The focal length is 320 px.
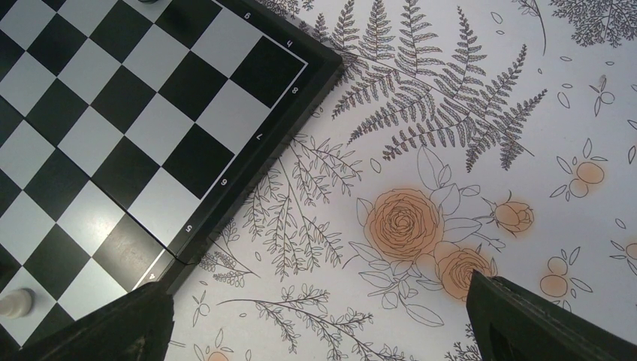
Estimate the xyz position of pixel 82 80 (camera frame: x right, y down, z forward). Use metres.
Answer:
(-0.146, -0.064, 0.197)

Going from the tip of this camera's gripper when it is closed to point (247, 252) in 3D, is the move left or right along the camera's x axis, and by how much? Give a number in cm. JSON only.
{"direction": "left", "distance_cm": 4.4}

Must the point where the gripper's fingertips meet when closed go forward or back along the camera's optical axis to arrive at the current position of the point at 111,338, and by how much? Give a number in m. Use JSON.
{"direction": "back", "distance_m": 0.025}

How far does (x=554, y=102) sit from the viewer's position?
0.173 metres

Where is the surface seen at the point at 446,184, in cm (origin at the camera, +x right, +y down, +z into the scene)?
(6.9, 0.1, 17.6)

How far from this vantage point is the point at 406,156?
18.1 centimetres

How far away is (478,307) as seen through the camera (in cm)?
9.3

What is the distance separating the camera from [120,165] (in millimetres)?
186

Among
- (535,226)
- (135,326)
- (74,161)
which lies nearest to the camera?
(135,326)

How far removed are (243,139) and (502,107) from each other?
14.4 cm

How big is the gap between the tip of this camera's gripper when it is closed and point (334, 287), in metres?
0.085

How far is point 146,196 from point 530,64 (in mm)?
227

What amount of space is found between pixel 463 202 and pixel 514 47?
9.3 centimetres

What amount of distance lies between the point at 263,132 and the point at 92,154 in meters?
0.105

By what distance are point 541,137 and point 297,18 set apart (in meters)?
0.157

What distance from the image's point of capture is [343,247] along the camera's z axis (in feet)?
0.588

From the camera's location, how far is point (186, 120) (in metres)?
0.183

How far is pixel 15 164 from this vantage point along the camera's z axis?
195 millimetres

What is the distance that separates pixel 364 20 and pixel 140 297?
0.607 ft

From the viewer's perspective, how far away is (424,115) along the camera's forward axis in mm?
182

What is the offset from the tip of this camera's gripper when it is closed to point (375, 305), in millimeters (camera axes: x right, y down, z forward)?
(28, 32, 78)

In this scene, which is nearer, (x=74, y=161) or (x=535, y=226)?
(x=535, y=226)

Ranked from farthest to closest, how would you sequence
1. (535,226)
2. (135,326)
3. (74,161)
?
(74,161)
(535,226)
(135,326)

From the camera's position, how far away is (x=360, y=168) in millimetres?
183

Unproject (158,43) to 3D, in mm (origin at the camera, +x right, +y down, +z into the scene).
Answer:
(-97, -84, 192)

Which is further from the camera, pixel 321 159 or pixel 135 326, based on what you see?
pixel 321 159
